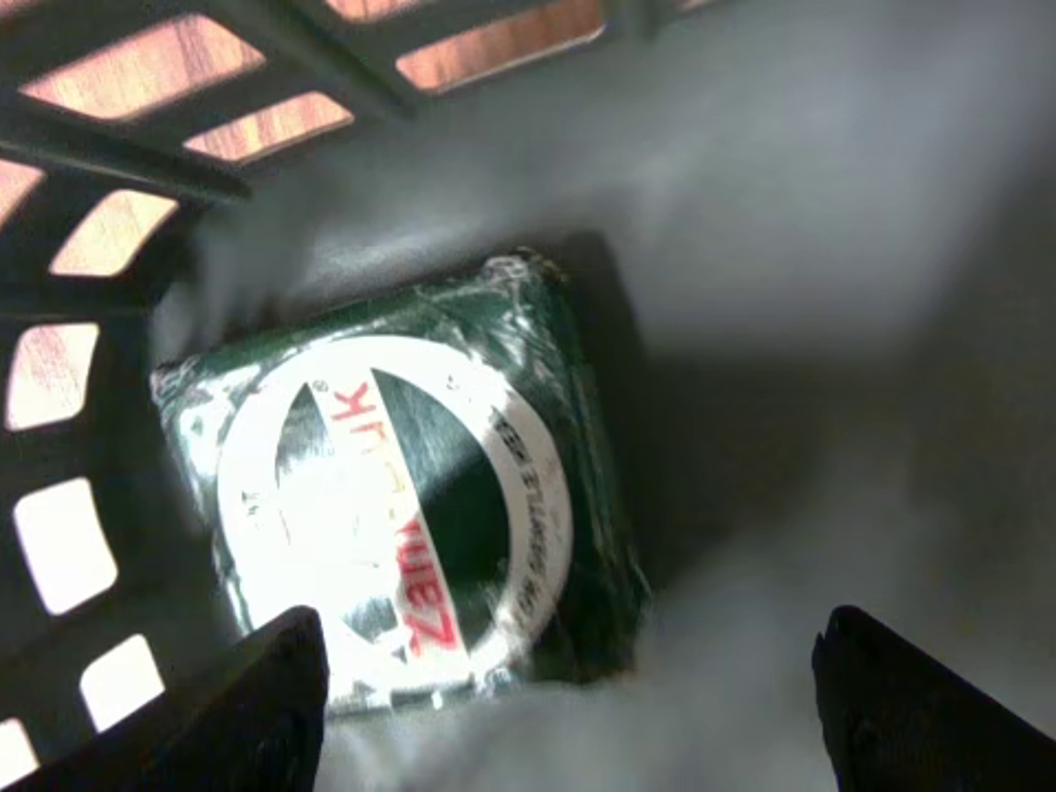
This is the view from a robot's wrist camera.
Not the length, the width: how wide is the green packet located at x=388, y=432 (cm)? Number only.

6.8

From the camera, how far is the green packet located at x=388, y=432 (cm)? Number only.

11.3

